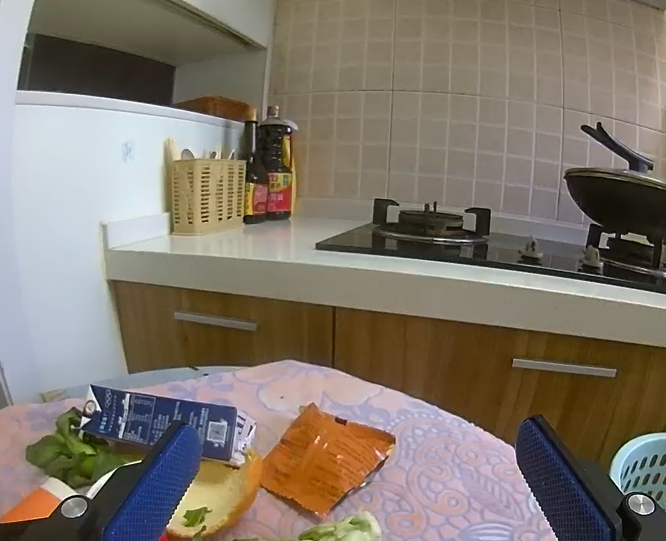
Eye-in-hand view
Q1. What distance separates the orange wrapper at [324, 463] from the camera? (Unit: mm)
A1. 254 mm

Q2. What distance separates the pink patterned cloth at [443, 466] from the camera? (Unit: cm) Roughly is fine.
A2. 27 cm

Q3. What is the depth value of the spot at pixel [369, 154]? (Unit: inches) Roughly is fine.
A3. 39 in

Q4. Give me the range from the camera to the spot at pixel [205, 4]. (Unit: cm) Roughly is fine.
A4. 70 cm

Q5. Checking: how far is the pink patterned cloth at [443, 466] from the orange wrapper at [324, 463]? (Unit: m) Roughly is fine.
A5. 0.10 m

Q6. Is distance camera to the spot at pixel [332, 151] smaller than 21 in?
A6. no

